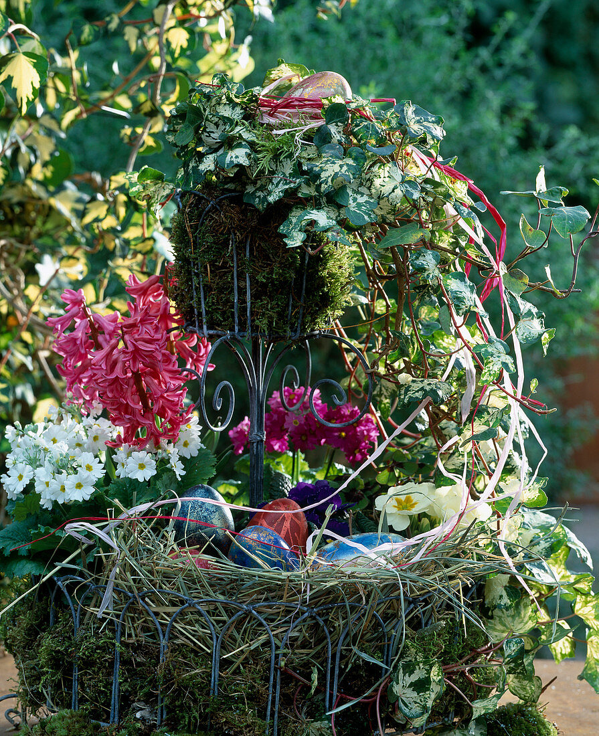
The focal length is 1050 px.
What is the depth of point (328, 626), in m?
0.780
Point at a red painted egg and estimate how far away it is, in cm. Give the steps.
Location: (320, 87)
Edges: (285, 93), (349, 85)
Span in the image = √((349 − 285)² + (93 − 85)²) = 64 px
True span ≈ 5.4 cm
Depth = focal length × true span / span in the image = 1050 × 5.4 / 64 = 88.6 cm
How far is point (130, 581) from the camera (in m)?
0.793
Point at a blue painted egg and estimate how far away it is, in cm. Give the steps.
Location: (353, 553)
Edges: (314, 560), (405, 537)
Span in the image = √((405 − 314)² + (560 − 537)²) = 94 px
True span ≈ 7.5 cm
Depth = focal length × true span / span in the image = 1050 × 7.5 / 94 = 83.8 cm
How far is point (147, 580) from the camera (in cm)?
79.7
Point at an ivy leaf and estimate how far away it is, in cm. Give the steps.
Location: (416, 688)
Edges: (409, 723), (423, 659)
Span in the image = √((423 − 409)² + (723 − 659)²) = 66 px
True span ≈ 4.8 cm
Depth = focal length × true span / span in the image = 1050 × 4.8 / 66 = 76.4 cm
